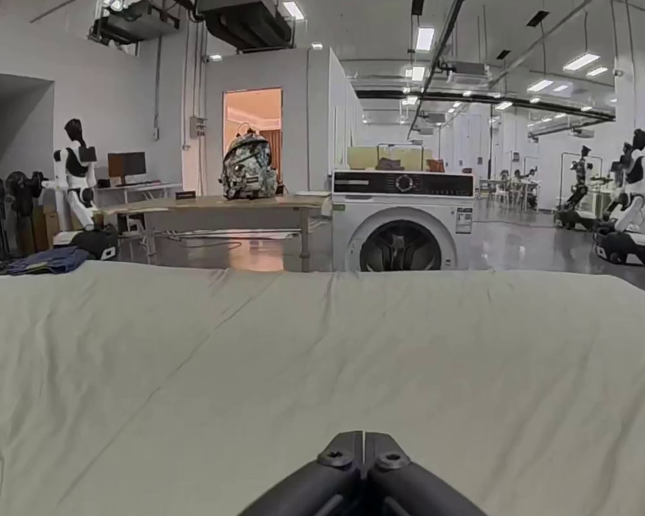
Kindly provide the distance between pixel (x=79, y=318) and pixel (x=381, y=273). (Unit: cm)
72.7 cm
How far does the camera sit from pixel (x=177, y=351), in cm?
55.4 cm
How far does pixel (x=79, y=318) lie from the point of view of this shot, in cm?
66.4 cm
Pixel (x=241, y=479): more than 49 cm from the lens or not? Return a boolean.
false
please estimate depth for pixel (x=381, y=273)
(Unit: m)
0.954 m
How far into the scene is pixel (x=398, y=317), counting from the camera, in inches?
26.1 in
